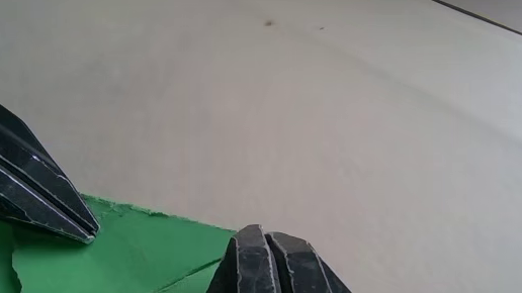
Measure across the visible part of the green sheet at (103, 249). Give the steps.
True span ≈ 6.3 cm
Edge pixels: (15, 268), (216, 227)
Apparent span = √((216 − 15)² + (268 − 227)²) = 205 px
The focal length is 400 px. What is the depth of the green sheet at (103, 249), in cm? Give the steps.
Distance from the camera = focal length × true span ÷ apparent span = 400 × 6.3 ÷ 205 = 12.3 cm
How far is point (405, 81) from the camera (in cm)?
15.0
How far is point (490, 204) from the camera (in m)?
0.120
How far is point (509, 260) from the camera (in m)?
0.111
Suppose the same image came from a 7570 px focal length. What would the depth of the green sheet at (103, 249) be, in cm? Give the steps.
Distance from the camera = focal length × true span ÷ apparent span = 7570 × 6.3 ÷ 205 = 232.6 cm
